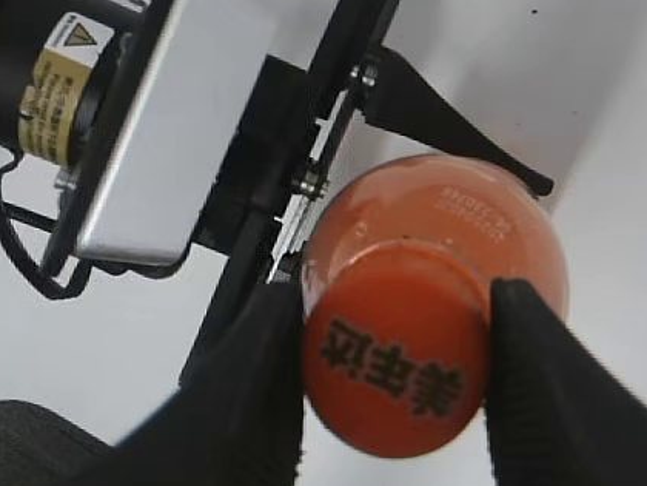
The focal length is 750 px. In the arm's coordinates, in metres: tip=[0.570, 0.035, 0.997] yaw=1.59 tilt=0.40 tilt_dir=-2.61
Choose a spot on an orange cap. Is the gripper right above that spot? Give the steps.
Orange cap: at (396, 366)
Where the gripper would land: (400, 340)
Gap right in the picture ≈ 0.002 m
Gap up in the picture ≈ -0.001 m
Picture right, in the arm's axes = (cos(yaw), sin(yaw)) = (cos(1.59), sin(1.59)) = (-0.019, 1.000)
Picture up, in the arm's axes = (-sin(yaw), cos(yaw)) = (-1.000, -0.019)
Move = gap right × picture right + gap up × picture up = 0.002 × (-0.019, 1.000) + (-0.001) × (-1.000, -0.019) = (0.001, 0.002) m
Target = tip + move = (0.570, 0.035) + (0.001, 0.002) = (0.571, 0.037) m
Distance to move = √(0.001² + 0.002²) = 0.002 m
Lined up (within 0.02 m)? 0.002 < 0.02, so yes
